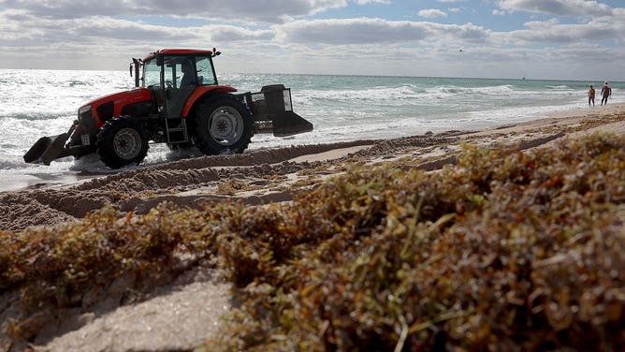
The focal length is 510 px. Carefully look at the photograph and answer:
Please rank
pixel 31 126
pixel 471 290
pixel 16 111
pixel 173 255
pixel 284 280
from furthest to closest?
pixel 16 111, pixel 31 126, pixel 173 255, pixel 284 280, pixel 471 290

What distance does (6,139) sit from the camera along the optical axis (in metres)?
13.5

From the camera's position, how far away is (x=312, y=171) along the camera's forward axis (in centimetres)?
795

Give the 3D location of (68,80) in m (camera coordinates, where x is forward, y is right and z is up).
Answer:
(45.78, -21.70, 8.45)

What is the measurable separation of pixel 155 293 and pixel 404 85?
55.6 meters

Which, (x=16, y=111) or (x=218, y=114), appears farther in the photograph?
(x=16, y=111)

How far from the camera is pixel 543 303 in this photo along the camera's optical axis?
1.38m

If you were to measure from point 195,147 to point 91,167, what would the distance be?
2.29m

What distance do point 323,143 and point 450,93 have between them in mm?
37266

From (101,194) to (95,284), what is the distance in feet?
16.2

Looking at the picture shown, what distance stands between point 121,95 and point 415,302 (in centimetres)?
1003

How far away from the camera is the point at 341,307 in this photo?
1512 mm

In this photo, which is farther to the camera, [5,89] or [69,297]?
[5,89]

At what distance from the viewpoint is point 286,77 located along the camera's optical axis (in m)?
76.6

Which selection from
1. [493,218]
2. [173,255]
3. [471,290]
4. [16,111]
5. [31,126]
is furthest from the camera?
[16,111]

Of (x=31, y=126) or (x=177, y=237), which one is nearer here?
(x=177, y=237)

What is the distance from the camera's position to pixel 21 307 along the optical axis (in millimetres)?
2170

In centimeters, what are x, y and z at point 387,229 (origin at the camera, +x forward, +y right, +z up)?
(178, 26, -19)

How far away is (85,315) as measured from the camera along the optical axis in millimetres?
2123

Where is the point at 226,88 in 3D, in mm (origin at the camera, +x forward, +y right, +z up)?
(11367, -1892, 1934)

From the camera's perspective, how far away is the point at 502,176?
2244 mm

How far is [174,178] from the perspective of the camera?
313 inches

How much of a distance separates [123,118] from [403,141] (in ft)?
18.7
